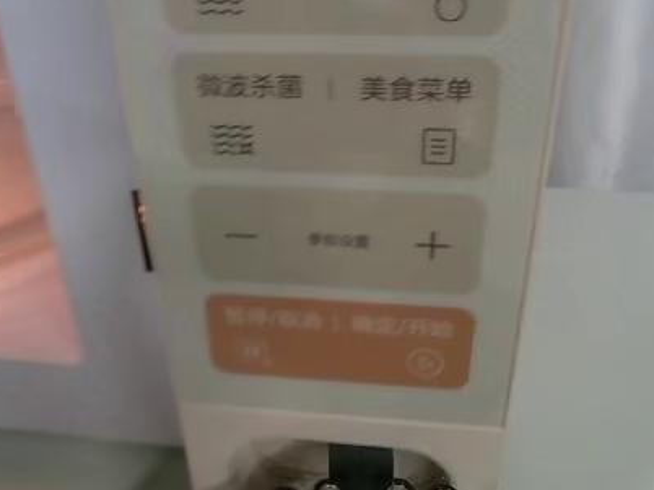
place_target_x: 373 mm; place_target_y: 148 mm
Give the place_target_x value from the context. The place_target_x value is 373 mm.
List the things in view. A control panel, grey-beige buttons, an orange button, printed icons and Chinese text, and a dark object at the bottom edge.
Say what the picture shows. The picture shows a close-up of an appliance's control panel with Chinese labels and simple icons.
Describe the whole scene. A pale control panel with Chinese labels fills the middle of the view, with several grey-beige button areas above an orange one. Plain, pale surfaces lie on either side, with a pinkish-orange area at the left edge. Part of a dark object, probably the gripper, shows at the bottom edge.
Find how much deeper the spot at 132,468 is than the point at 339,342 in this image. 7.9 cm behind.
